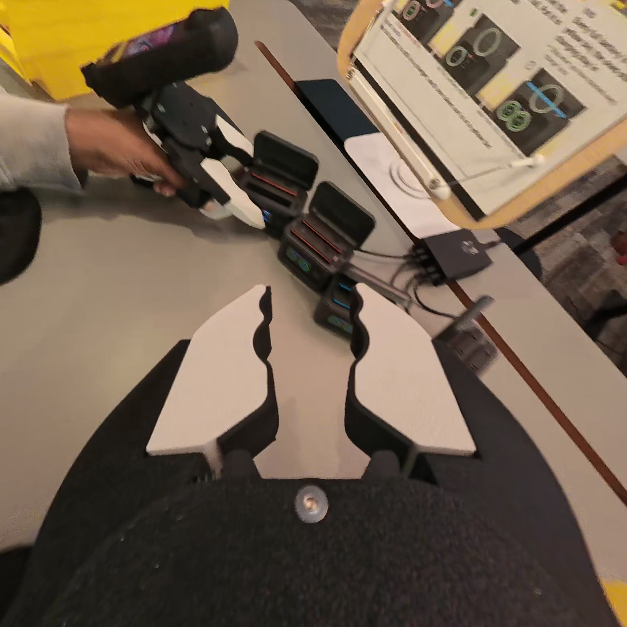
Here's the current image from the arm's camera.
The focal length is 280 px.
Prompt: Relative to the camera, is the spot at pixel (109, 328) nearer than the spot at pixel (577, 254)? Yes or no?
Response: yes

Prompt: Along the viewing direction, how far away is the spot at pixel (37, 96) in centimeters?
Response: 33.3

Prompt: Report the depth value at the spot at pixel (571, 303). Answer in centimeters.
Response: 155.8

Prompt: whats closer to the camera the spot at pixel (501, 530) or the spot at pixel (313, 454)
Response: spot at pixel (501, 530)

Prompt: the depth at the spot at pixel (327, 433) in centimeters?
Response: 27.8

